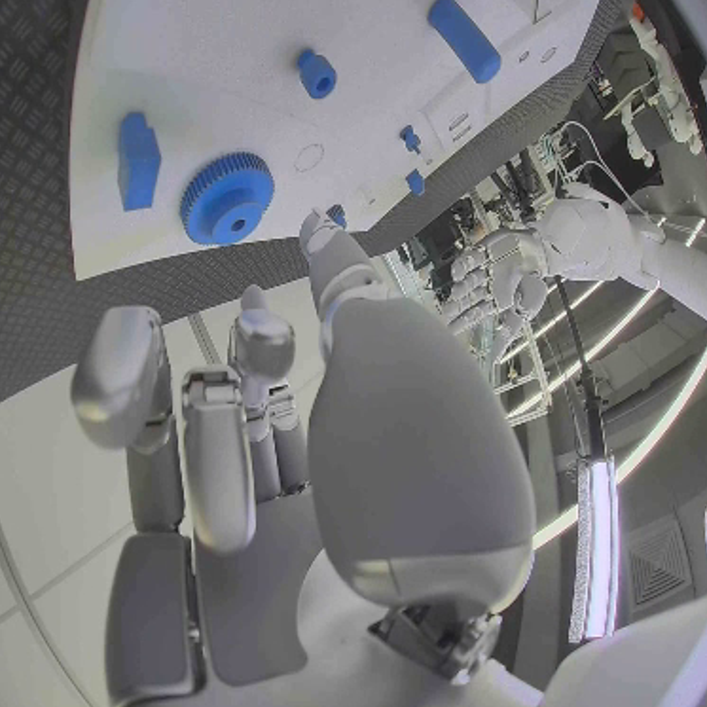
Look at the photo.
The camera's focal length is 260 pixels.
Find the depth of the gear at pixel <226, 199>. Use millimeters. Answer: roughly 121 mm
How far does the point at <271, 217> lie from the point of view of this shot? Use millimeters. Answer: roughly 206 mm
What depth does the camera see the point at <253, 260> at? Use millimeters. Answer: roughly 270 mm
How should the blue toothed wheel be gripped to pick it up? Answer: By opposite sides of its rim
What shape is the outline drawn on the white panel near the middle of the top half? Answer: A circle
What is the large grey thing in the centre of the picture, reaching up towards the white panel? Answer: It is the thumb of a robot hand.
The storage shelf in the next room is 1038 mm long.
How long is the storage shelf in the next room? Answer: 1038 mm
